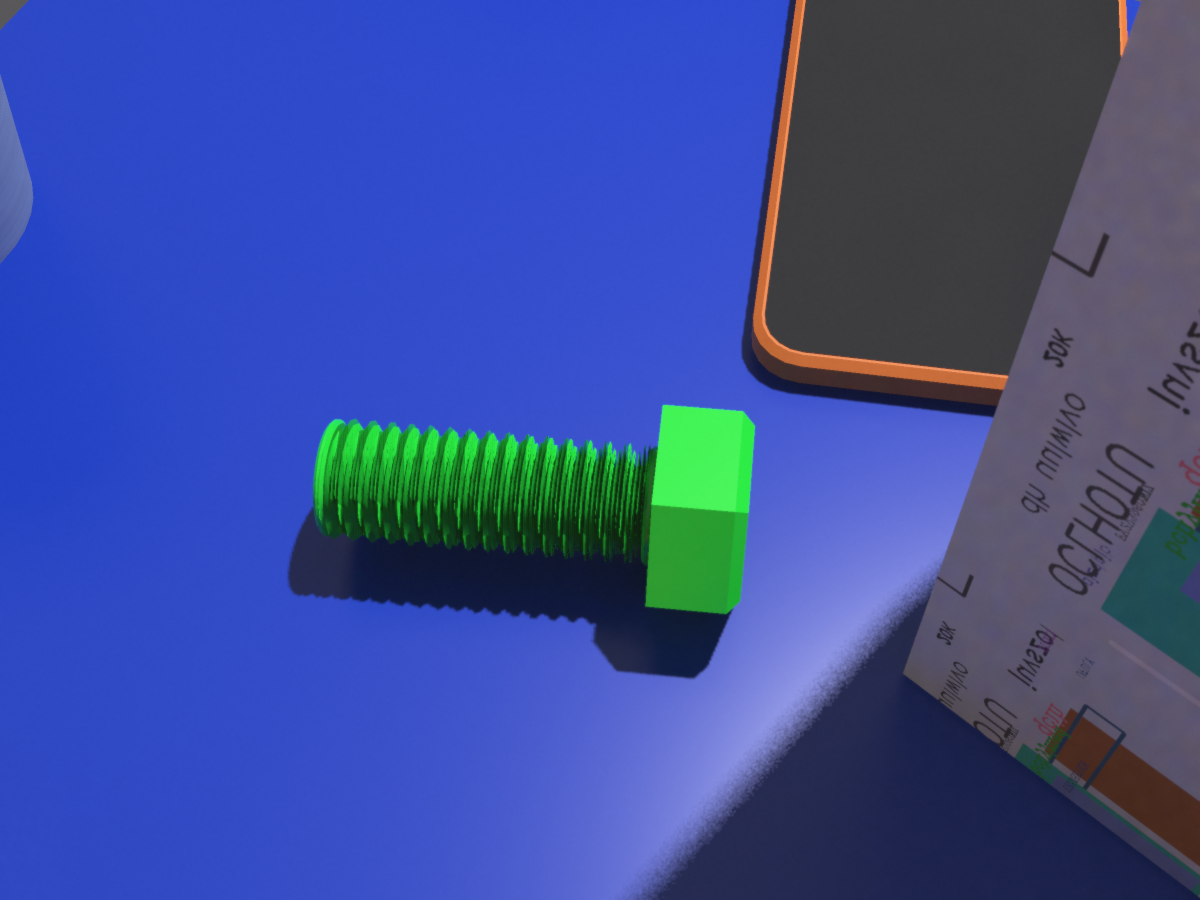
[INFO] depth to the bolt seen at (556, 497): 9.0in
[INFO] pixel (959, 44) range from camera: 11.9in
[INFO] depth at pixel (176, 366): 10.8in
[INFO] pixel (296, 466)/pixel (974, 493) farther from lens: pixel (296, 466)
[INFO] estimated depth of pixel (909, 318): 10.4in
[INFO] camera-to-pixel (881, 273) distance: 10.6in
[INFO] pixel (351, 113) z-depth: 12.1in
